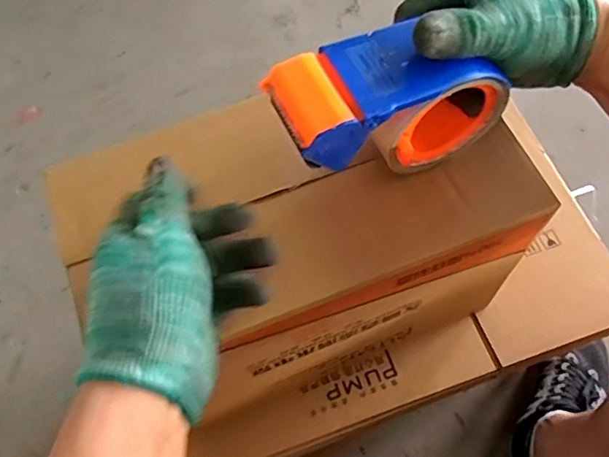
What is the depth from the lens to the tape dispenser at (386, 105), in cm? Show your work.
Opposite edges: (290, 135), (502, 71)
Physical span across the view ≈ 13.8 cm
Span in the image = √((502 - 290)² + (135 - 71)²) = 221 px
Focal length ≈ 540 px
Depth = focal length · physical span / span in the image = 540 · 13.8 / 221 = 33.7 cm
